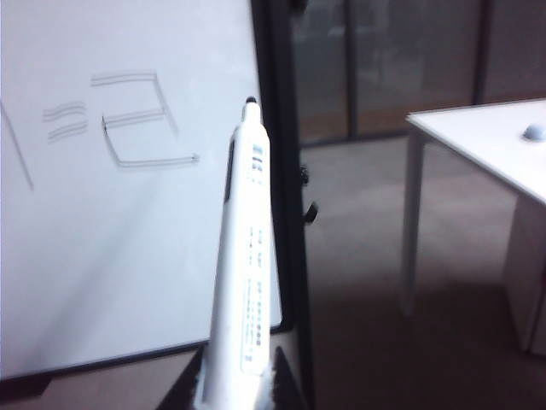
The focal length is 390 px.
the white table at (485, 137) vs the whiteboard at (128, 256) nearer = the whiteboard
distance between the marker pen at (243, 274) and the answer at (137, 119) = 13.4 in
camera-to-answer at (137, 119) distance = 15.6 in
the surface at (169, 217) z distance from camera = 17.6 in
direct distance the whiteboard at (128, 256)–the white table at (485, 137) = 36.1 in
